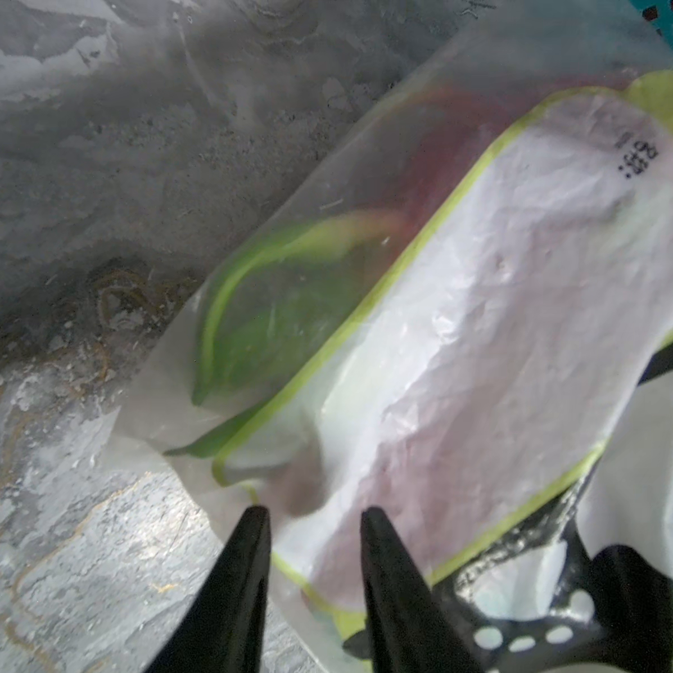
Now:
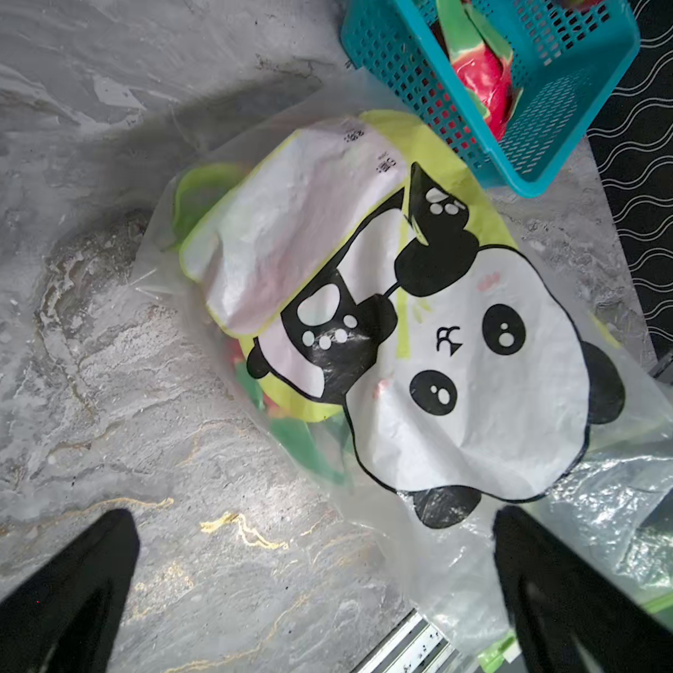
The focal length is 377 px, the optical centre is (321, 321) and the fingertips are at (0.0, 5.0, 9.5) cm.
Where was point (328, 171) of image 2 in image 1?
[571, 256]
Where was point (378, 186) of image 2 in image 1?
out of view
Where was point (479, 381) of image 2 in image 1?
out of view
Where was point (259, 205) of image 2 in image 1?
[404, 338]
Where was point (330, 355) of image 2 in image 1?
[526, 663]
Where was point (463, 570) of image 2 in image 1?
out of view
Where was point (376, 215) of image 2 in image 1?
[666, 368]
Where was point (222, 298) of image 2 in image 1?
[308, 534]
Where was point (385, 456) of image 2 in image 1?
out of view
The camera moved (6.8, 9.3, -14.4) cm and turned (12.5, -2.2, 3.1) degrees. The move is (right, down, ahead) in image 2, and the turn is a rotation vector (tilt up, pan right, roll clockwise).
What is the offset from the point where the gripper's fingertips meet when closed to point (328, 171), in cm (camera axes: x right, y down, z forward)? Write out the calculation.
Same point in image 1: (571, 256)
Lens distortion: small
With the camera's turn undone = (571, 256) rotated by (-12.5, 2.2, -3.1) degrees = (586, 324)
Disparity in x = 586 - 328 = 258 px
Pixels from centre = 586 - 321 = 265 px
Depth = (focal length * move right - pixels from centre * move ahead) / disparity = (377 * 6.8 - 265 * (-14.4)) / 258 = (2563.6 - (-3816)) / 258 = 6379.6 / 258 = 24.7 cm
Right of the camera ~ 0.5 cm
Down from the camera ~ -9.2 cm
From the fingertips = (right, down, depth) - fingertips = (0.5, -9.2, 24.7) - (0.0, 5.0, 9.5) = (0.5, -14.2, 15.2) cm
Is that point where the fingertips would close? no
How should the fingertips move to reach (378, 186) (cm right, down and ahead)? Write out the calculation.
Same point in image 1: out of view, so can't triangulate
Estimated depth ~ 24.1 cm
Right of the camera ~ 3.6 cm
Down from the camera ~ -8.0 cm
From the fingertips = (right, down, depth) - fingertips = (3.6, -8.0, 24.1) - (0.0, 5.0, 9.5) = (3.6, -13.0, 14.6) cm
Is that point where the fingertips would close? no
